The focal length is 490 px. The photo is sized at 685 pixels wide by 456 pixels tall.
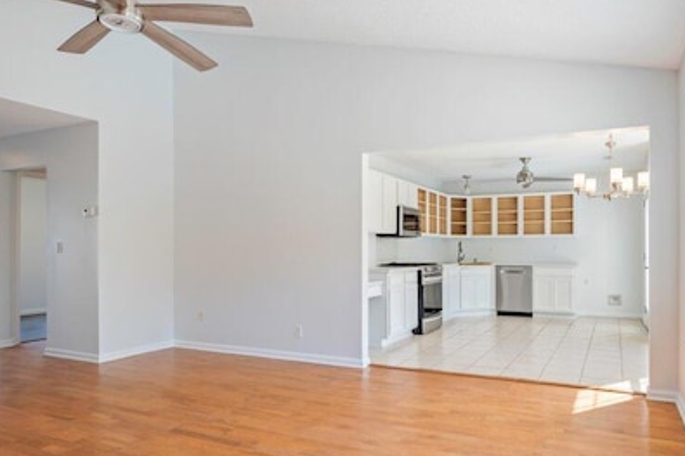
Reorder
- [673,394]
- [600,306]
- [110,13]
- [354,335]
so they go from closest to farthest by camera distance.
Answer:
[110,13] < [673,394] < [354,335] < [600,306]

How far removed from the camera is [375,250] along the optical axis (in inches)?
277

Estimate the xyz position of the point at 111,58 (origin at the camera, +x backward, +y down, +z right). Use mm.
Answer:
(-5715, -1812, -2433)

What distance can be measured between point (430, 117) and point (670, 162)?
2.10 metres

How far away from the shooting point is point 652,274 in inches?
145

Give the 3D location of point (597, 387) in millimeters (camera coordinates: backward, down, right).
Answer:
(-3927, 1373, 2194)

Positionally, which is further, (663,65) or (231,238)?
(231,238)

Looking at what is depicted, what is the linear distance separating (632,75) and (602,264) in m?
5.02

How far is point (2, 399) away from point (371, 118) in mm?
3998

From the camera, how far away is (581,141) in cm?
547

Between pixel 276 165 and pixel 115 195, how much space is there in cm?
179

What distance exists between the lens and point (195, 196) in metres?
6.18

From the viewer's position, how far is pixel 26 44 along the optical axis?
4972 millimetres

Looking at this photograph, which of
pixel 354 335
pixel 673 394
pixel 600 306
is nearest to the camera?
pixel 673 394

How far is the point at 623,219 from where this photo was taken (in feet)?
25.5

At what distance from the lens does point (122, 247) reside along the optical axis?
578 cm

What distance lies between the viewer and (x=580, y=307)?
8.00m

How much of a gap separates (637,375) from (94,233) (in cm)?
569

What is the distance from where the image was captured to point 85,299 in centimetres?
566

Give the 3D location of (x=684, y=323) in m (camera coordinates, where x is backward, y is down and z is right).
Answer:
(-3.20, 0.68, 2.43)

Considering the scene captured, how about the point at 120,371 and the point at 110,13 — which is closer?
the point at 110,13

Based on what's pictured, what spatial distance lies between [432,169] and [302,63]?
323cm

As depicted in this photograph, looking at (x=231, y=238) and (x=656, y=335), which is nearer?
(x=656, y=335)
